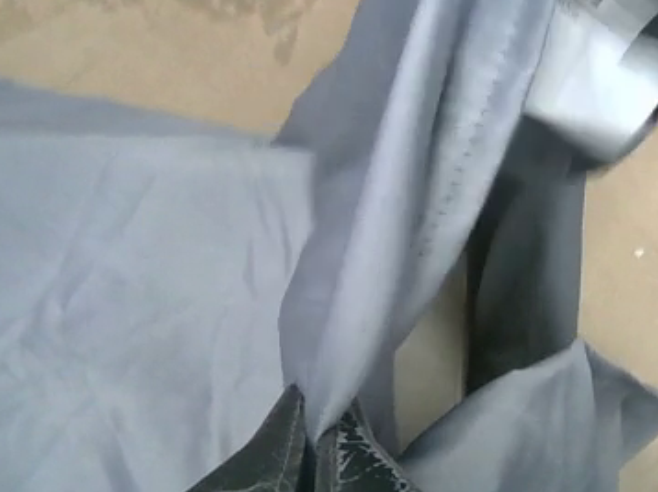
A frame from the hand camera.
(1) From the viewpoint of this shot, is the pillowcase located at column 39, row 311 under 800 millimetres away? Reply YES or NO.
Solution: YES
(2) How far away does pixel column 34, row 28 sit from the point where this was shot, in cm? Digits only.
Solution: 53.0
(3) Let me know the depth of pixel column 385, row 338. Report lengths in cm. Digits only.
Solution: 14.0
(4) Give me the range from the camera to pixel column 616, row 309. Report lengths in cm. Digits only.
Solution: 43.1
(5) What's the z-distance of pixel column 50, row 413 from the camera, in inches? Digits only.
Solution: 13.3
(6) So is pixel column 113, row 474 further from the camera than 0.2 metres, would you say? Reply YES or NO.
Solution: YES
